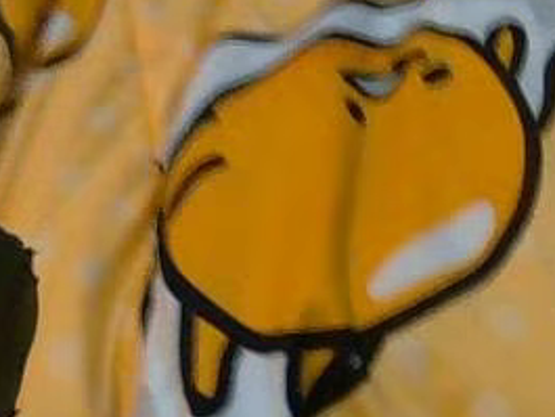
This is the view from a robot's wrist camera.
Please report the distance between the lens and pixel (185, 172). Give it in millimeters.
Estimated at 263 millimeters.
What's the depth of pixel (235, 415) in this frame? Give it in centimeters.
Estimated at 22.6 centimeters.
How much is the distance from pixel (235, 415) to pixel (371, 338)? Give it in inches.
Looks like 1.7 inches.
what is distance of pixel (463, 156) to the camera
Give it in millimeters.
About 270 millimeters from the camera.
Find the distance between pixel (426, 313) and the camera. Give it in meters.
0.235 meters.
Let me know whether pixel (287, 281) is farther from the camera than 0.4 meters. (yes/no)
no
